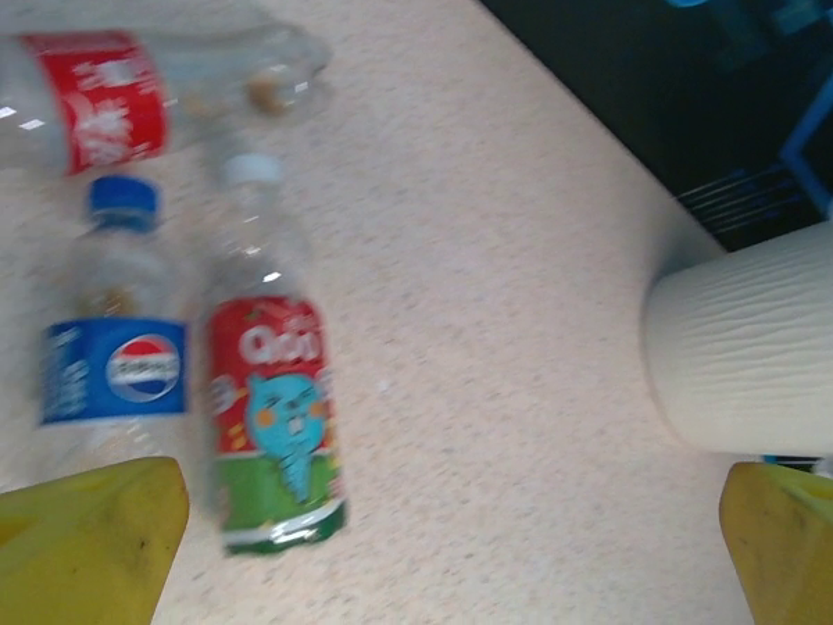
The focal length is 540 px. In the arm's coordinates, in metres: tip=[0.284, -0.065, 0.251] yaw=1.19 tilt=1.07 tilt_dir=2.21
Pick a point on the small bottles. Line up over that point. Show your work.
Small bottles: at (270, 402)
Where the gripper would land: (112, 492)
Offset right in the image ≈ 0.046 m
Offset up in the image ≈ 0.042 m
Image right, in the arm's axes = (cos(yaw), sin(yaw)) = (cos(1.19), sin(1.19)) = (0.372, 0.928)
Image up, in the arm's axes = (-sin(yaw), cos(yaw)) = (-0.928, 0.372)
Move = offset right · image right + offset up · image up = 0.046 · (0.372, 0.928) + 0.042 · (-0.928, 0.372) = (-0.022, 0.058) m
Goal = tip + move = (0.284, -0.065) + (-0.022, 0.058) = (0.262, -0.007) m
Distance to move = √((-0.022)² + 0.058²) = 0.062 m
Already lined up (within 0.02 m)? 0.062 ≥ 0.02, so no
